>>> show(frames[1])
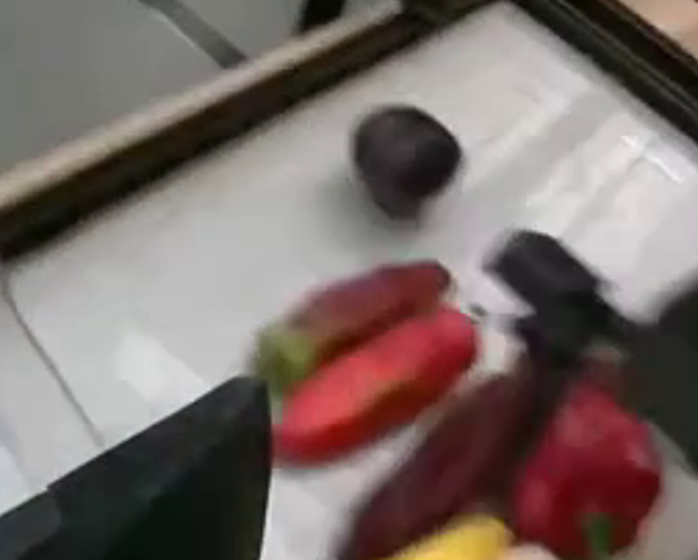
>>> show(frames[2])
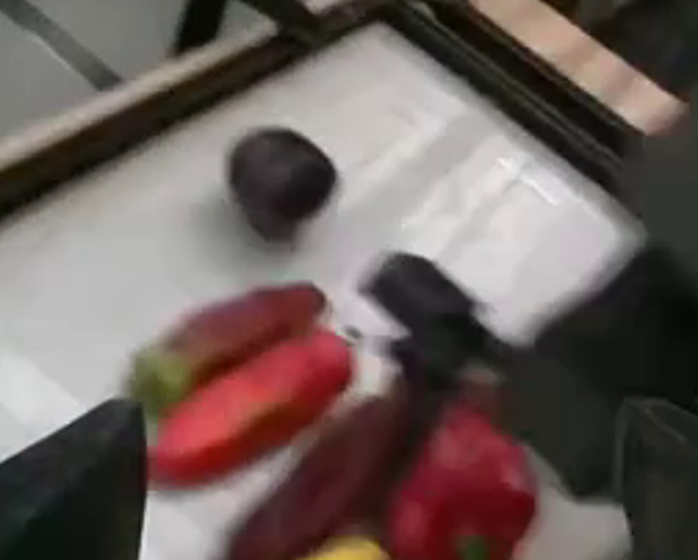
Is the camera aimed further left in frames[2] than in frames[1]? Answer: no
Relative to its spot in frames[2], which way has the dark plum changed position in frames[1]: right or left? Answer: right
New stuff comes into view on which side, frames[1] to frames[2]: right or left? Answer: right
